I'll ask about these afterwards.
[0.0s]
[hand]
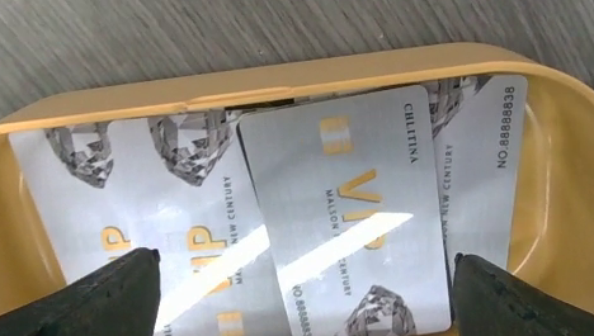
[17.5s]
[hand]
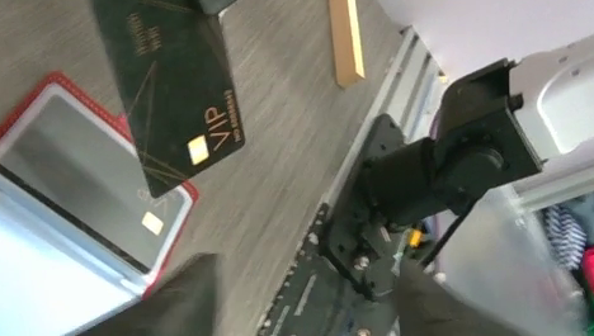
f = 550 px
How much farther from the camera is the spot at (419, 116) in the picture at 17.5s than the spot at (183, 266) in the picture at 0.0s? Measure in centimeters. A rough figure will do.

44 cm

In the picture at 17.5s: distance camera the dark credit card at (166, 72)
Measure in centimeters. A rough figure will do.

approximately 22 cm

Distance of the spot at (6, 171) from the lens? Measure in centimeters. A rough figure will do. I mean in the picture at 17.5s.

approximately 24 cm

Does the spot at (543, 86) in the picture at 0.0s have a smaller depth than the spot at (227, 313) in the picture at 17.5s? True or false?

true

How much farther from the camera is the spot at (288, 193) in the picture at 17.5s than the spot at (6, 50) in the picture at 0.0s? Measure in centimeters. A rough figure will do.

23 cm

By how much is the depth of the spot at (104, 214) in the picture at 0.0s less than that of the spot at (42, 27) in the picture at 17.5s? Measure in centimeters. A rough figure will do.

12 cm

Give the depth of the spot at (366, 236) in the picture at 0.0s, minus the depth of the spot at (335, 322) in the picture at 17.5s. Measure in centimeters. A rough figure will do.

-21 cm

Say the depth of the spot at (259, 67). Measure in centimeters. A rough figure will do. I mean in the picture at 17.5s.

approximately 43 cm

